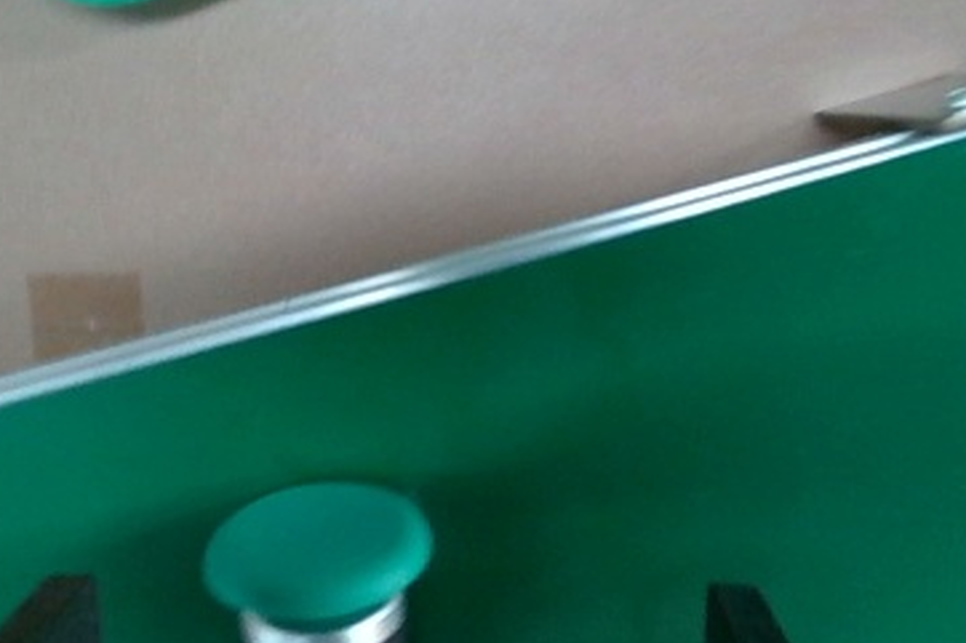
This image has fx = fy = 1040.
Query: Give me the longest visible dimension of the green-capped button at 316,556. In cm, please. Answer in a sentence.
Result: The longest visible dimension of the green-capped button at 316,556 is 4.0 cm.
Query: From the camera, how far is the green-capped button at 316,556 in cm? Answer in a sentence.
Result: Measured from the camera, the green-capped button at 316,556 is 18.3 cm away.
